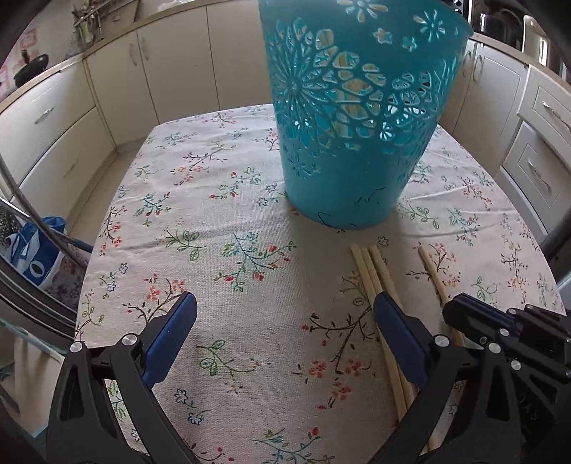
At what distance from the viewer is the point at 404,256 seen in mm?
145

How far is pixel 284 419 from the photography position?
0.274 feet

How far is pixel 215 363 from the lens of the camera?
0.336 ft

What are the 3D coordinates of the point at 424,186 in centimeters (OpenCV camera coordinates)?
(14.7, -4.8, 19.4)

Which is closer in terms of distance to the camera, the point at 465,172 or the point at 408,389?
the point at 408,389

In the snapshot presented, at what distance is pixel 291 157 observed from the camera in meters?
0.14

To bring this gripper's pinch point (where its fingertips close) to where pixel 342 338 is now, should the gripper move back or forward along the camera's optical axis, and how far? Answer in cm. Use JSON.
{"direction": "back", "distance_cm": 1.8}

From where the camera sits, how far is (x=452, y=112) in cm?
68.9

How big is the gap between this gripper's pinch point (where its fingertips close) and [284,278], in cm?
0.9

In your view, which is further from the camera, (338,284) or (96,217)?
(96,217)

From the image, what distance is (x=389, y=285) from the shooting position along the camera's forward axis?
131mm

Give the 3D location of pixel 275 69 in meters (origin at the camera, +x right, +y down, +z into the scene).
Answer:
(-0.005, -0.089, 0.096)

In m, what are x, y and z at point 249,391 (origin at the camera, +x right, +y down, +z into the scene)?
(-0.018, 0.085, 0.094)

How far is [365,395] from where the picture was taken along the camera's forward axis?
9.0 centimetres

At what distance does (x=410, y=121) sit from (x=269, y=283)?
0.404 ft

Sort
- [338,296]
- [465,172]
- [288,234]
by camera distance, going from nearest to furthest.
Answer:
[338,296]
[288,234]
[465,172]

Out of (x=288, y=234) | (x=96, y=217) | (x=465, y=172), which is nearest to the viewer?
(x=288, y=234)

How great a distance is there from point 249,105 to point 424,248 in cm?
111.5

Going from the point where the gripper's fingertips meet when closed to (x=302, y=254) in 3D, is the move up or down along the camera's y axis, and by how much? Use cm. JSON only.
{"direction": "up", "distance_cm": 2.0}

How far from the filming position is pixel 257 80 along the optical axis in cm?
88.0

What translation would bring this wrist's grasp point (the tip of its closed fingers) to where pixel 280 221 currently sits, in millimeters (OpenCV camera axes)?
(-2, -43, 36)

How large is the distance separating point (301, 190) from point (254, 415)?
0.477ft

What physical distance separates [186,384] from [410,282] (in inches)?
6.18

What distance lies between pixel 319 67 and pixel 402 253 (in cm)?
13.5

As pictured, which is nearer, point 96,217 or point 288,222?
point 288,222

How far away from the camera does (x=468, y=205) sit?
0.583ft

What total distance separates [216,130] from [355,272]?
24.4cm
